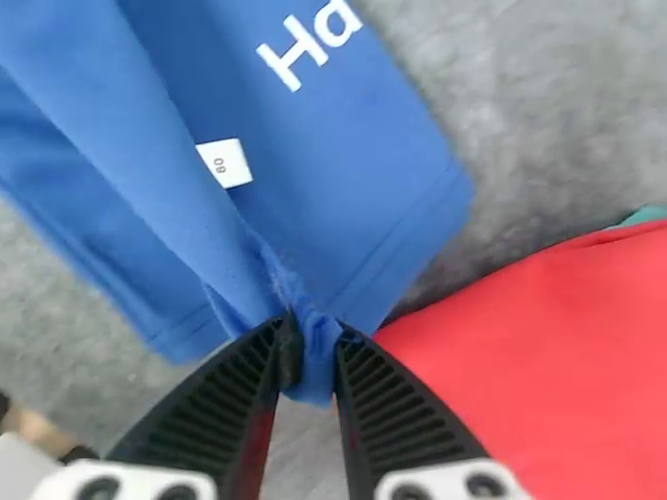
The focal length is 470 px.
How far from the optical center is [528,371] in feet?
0.634

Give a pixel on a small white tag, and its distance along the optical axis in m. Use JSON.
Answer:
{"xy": [224, 163], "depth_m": 0.180}

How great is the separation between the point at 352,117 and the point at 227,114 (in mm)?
49

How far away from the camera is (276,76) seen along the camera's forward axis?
18.2 cm

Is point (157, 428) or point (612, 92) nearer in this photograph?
point (157, 428)

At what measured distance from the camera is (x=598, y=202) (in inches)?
8.78

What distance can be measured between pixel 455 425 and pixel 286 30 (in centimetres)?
15.2

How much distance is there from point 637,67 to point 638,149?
0.120 feet

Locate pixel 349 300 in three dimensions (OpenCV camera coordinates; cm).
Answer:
(0.3, 2.1, 19.9)

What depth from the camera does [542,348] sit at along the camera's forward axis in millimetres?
194

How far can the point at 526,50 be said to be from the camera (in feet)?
0.646

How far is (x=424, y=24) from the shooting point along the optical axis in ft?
0.617

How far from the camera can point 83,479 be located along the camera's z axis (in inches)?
2.69

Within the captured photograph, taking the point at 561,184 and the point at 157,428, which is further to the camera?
the point at 561,184

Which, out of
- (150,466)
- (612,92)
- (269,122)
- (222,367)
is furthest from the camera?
(612,92)

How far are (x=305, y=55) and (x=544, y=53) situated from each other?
101 mm

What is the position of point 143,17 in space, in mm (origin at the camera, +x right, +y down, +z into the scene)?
(-69, -80, 162)

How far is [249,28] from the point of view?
17.4 centimetres
